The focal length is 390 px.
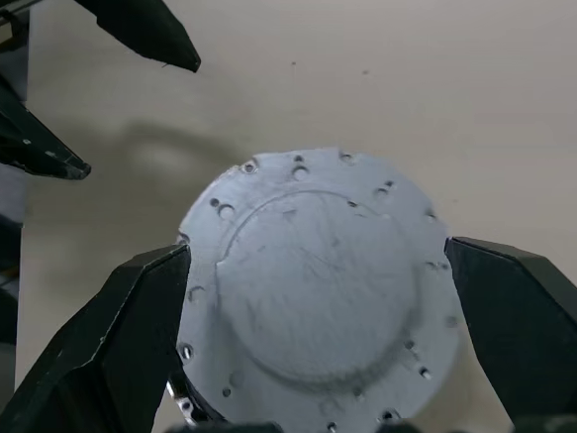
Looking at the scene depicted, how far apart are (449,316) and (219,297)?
61mm

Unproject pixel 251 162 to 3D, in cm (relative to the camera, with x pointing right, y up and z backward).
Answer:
(-1.1, 1.6, -11.8)

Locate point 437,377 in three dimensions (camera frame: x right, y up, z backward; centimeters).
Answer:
(3.8, -4.0, -9.9)

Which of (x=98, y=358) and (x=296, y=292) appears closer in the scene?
(x=98, y=358)

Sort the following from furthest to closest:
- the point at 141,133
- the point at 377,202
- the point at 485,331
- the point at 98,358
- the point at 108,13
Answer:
the point at 141,133
the point at 108,13
the point at 377,202
the point at 485,331
the point at 98,358

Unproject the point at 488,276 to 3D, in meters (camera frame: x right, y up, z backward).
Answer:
(0.043, -0.013, -0.085)

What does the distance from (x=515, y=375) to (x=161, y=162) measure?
0.586 feet

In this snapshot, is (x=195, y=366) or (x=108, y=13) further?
(x=108, y=13)

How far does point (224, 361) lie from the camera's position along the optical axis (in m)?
0.098

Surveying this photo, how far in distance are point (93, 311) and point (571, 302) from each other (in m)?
0.082

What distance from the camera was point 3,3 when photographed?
0.139m

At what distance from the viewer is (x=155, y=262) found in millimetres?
84

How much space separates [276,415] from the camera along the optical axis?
94 mm

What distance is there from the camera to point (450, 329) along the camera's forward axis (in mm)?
103

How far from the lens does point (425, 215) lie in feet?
0.372

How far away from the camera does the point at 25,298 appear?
16.6 centimetres

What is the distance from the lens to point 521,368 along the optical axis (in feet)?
0.241

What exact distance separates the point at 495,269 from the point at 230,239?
0.065 metres

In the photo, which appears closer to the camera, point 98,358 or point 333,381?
point 98,358

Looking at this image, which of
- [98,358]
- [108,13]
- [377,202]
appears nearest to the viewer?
[98,358]

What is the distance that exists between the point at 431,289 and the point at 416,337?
0.044 ft

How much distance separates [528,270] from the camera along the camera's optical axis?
0.247 feet

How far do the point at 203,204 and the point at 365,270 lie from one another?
50mm
